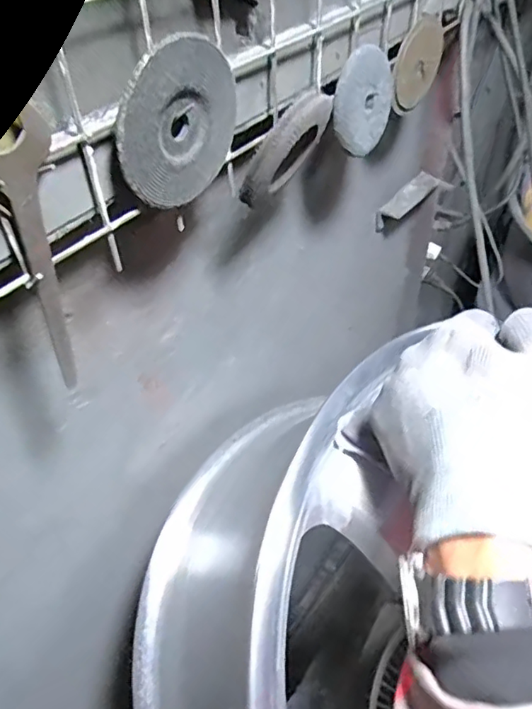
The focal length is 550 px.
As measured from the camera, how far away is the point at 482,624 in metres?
0.237

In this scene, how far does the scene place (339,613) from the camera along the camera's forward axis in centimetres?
59.4

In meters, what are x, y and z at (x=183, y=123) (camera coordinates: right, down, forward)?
(-0.050, -0.139, 0.331)

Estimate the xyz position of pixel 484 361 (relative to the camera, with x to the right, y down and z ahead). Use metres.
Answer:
(0.112, 0.003, 0.282)

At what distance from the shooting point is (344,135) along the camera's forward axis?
46.2 centimetres

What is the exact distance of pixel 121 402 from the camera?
19.09 inches

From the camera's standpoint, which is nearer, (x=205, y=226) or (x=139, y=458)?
(x=205, y=226)

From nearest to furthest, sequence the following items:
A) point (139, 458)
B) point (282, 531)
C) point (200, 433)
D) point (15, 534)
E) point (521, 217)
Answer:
point (282, 531) < point (15, 534) < point (139, 458) < point (200, 433) < point (521, 217)

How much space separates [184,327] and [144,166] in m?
0.217

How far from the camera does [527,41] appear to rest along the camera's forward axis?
107.7 cm

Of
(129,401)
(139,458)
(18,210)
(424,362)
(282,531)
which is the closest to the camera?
(18,210)

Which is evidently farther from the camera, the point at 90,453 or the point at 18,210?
the point at 90,453

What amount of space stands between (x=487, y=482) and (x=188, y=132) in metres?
0.260

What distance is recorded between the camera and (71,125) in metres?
0.291

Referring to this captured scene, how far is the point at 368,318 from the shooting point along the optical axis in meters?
0.861

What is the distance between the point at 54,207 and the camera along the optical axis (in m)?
0.306

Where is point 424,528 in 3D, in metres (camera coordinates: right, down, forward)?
(0.079, 0.087, 0.273)

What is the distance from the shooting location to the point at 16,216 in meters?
0.272

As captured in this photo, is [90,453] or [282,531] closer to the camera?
[282,531]

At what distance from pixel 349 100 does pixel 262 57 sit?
0.336 ft

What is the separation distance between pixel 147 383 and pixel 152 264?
11.6 cm

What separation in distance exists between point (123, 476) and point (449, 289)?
0.622 metres

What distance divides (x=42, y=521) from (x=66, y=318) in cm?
18.7
